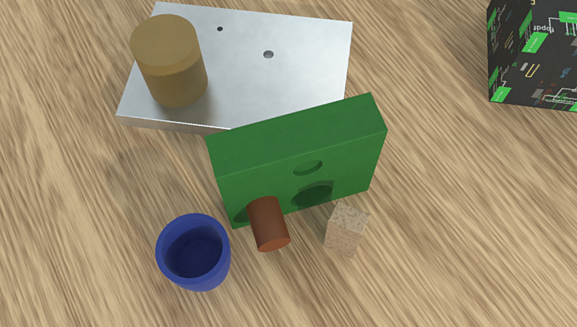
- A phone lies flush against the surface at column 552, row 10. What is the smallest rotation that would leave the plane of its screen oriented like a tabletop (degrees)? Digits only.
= 0
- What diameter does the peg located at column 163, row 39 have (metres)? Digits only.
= 0.053
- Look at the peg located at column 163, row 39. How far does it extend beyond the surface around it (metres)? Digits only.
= 0.058
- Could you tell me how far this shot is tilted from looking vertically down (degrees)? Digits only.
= 27
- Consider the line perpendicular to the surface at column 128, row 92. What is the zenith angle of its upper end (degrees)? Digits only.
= 0
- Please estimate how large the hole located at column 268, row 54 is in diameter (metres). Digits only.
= 0.010
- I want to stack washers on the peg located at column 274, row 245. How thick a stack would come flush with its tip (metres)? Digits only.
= 0.033
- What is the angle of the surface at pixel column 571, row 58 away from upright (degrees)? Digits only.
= 0
